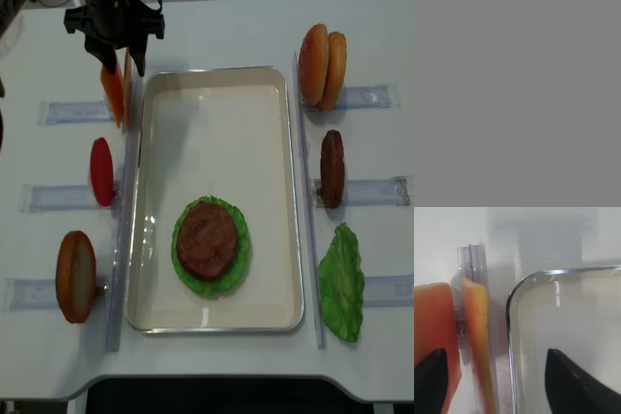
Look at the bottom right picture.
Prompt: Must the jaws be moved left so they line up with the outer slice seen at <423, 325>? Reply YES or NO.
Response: YES

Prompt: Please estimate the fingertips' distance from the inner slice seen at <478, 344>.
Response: Looks like 0.8 in.

